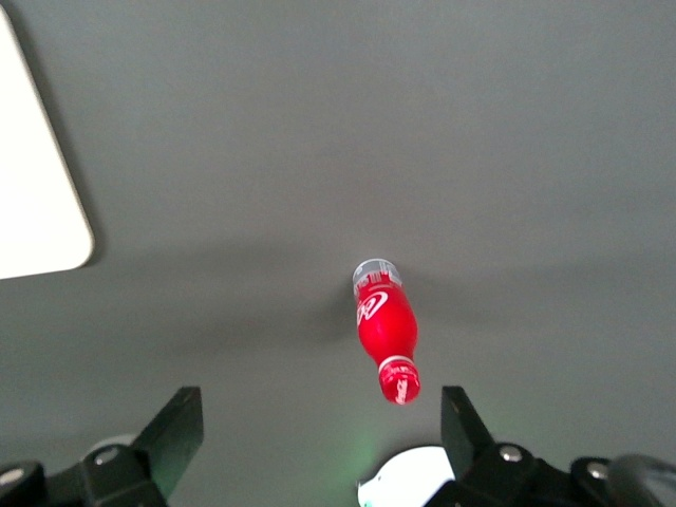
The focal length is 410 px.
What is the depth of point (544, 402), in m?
0.518
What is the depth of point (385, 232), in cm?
43.2
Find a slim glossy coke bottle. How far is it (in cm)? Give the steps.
Pixel: (386, 319)
Edge pixels: (360, 340), (415, 322)
Size in the image = sqrt((415 - 360)**2 + (340 - 322)**2) = 58 px
True size ~ 4.8 cm
Depth = focal length * true size / size in the image = 410 * 4.8 / 58 = 33.9 cm
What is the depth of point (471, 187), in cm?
41.9
